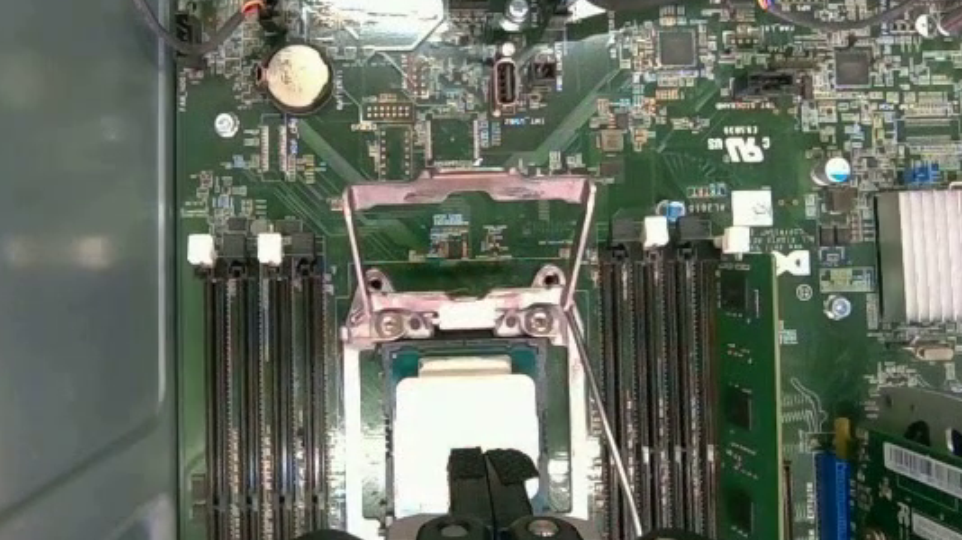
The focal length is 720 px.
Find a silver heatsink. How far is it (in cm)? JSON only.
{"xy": [952, 256], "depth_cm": 22.1}
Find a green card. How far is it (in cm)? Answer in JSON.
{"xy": [952, 526], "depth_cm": 17.5}
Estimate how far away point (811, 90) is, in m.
0.230
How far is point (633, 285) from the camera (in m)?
0.226
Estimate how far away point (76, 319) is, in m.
0.169
